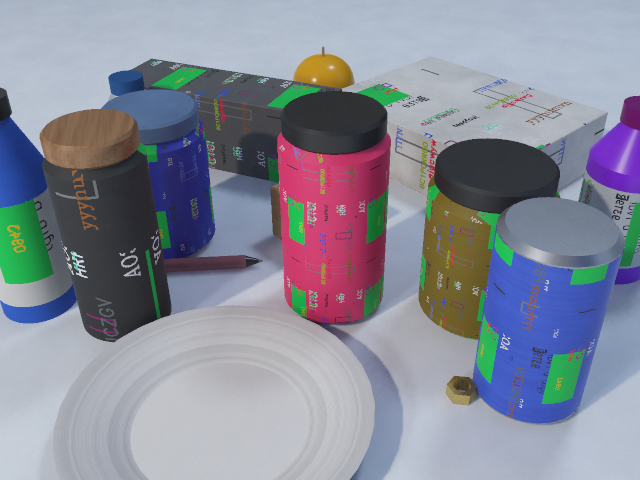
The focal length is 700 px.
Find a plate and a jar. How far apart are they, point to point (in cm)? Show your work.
Plate: pixel (218, 402), depth: about 42.9 cm
Jar: pixel (106, 220), depth: about 42.0 cm
Difference in the image plane: about 12.9 cm
Depth difference = 42.9 - 42.0 = 0.9 cm
Total distance = sqrt(difference in the image plane^2 + depth difference^2) = sqrt(12.9^2 + 0.9^2) = 12.9 cm
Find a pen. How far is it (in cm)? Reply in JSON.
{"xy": [209, 263], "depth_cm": 54.2}
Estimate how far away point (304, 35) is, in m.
1.03
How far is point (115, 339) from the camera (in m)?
0.47
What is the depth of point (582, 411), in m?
0.42
